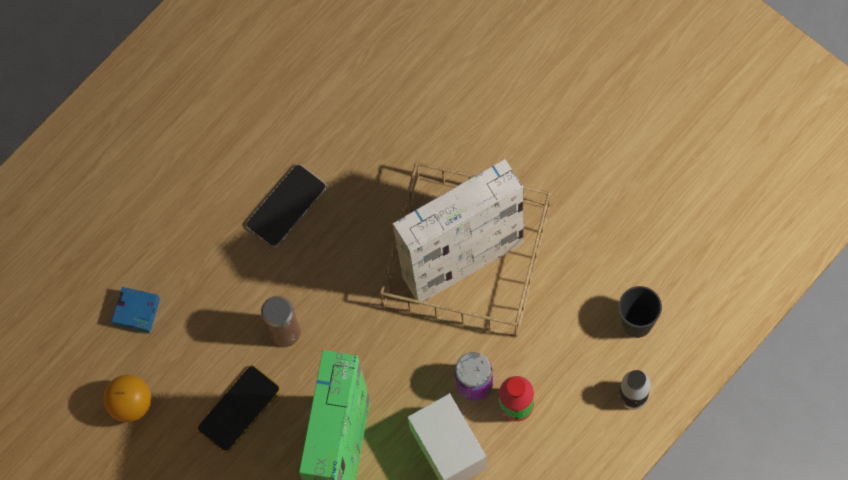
What distance separates the cup at (x=639, y=310) from the camera? Measure in feet.
About 12.4 ft
How far away does the box at (x=447, y=441) sit from the point where this was shot? Measure in feet.
About 11.9 ft
Range to the spot at (x=161, y=142)? Measure in feet.
About 12.9 ft
distance from camera to the bottle at (x=635, y=389)? Measure in feet.
About 11.9 ft
Does the gap between the lens and the phone at (x=238, y=408) exceed 8 ft? Reply YES or NO.
YES
Between the phone at (x=238, y=408) and the cup at (x=639, y=310), how far is it? Measure in feet.
About 2.3 ft
